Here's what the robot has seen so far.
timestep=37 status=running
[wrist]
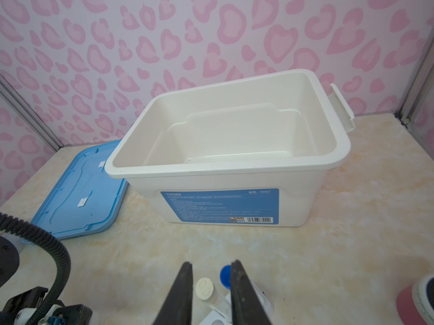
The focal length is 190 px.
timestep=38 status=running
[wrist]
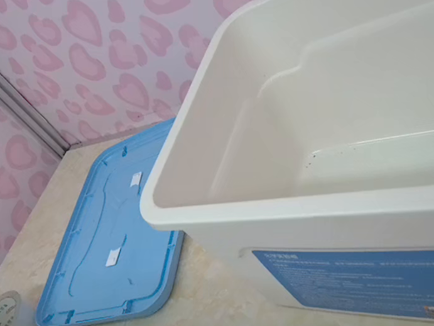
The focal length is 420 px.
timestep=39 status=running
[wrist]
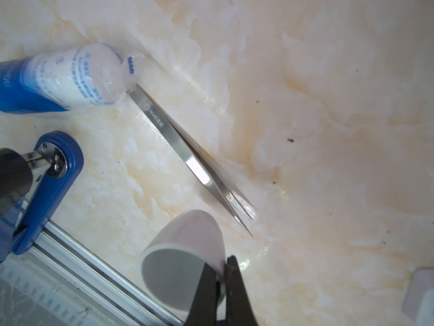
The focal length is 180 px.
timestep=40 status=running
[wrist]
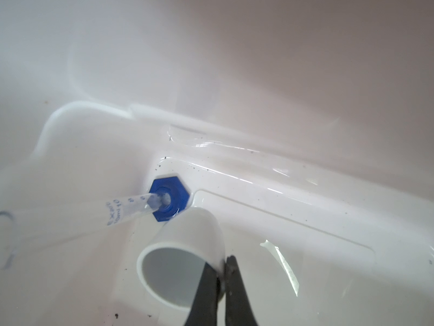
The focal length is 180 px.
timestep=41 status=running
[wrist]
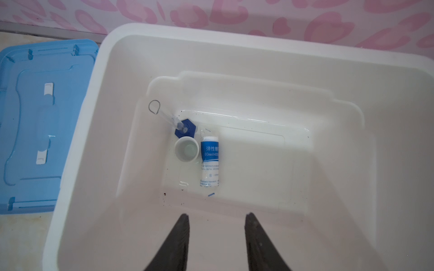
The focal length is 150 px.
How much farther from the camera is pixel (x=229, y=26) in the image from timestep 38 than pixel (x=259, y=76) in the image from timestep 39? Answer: 30.9 centimeters
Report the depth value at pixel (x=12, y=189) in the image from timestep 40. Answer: 8.1 centimeters
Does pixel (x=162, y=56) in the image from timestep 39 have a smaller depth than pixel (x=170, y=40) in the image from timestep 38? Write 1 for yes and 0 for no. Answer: 1
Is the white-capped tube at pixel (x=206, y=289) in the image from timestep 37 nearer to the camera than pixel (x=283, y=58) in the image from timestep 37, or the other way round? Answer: The white-capped tube at pixel (x=206, y=289) in the image from timestep 37
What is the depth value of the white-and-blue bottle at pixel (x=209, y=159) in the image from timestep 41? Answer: 26.6 centimeters
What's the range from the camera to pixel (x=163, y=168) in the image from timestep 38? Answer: 33.0 centimeters
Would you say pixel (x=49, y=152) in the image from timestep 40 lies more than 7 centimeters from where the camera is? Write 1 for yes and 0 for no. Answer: 1
